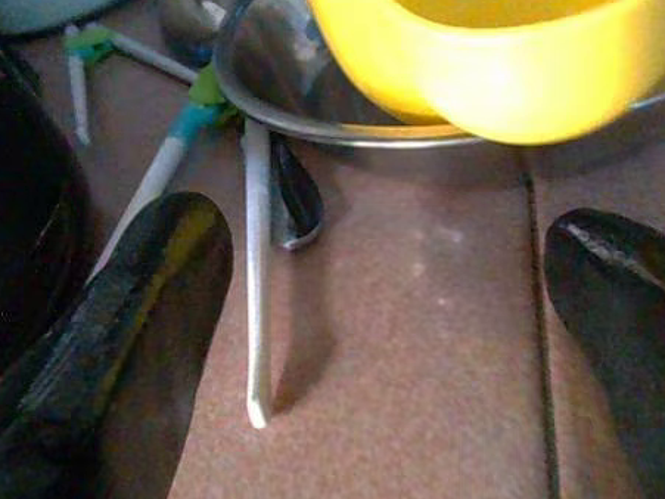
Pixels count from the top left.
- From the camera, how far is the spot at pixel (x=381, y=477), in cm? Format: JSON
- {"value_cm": 10.7}
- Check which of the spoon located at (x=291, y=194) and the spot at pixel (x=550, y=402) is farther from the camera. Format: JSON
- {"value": "spoon located at (x=291, y=194)"}
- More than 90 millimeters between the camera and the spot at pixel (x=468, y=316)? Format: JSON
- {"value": true}
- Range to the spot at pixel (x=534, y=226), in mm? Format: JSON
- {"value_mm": 134}
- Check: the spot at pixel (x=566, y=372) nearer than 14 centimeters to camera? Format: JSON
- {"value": true}
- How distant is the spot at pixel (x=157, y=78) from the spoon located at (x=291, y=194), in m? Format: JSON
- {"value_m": 0.114}
